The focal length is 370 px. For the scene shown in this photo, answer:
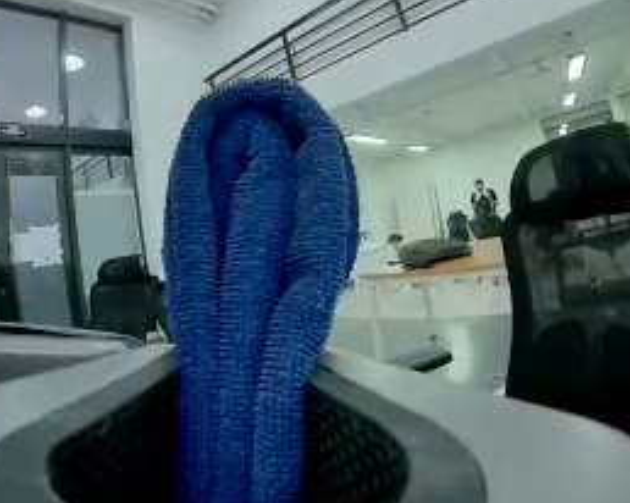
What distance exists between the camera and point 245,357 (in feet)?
0.287

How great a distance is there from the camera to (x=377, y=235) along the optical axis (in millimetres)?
7453

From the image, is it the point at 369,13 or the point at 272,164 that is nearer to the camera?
the point at 272,164

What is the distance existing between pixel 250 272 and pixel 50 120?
195.05 inches

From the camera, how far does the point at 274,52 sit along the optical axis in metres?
4.451

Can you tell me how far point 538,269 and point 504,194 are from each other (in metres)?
6.391

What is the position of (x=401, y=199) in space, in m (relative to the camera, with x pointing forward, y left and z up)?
(7.222, -1.700, 0.982)

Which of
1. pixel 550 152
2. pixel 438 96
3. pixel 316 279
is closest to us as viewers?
pixel 316 279

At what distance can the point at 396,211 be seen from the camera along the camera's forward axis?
728.6cm

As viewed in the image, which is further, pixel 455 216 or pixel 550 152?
pixel 455 216

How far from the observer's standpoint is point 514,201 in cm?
84.3

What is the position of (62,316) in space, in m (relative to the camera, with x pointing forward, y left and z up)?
(3.663, 2.814, -0.871)

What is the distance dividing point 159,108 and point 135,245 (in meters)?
1.955

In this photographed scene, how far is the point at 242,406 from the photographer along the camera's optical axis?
0.280ft

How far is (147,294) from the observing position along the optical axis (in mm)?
2027

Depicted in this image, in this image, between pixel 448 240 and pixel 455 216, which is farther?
pixel 455 216

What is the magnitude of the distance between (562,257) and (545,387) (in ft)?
0.949

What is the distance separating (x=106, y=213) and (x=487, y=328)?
14.435ft

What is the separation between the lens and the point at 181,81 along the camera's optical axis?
4.843 meters

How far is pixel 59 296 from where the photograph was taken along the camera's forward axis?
3650 mm

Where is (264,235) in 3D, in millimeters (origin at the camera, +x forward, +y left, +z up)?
(94, 13, 4)

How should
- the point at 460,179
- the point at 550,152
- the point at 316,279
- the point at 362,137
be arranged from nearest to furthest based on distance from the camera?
the point at 316,279
the point at 550,152
the point at 362,137
the point at 460,179

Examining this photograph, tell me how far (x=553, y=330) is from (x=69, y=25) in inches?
227.75
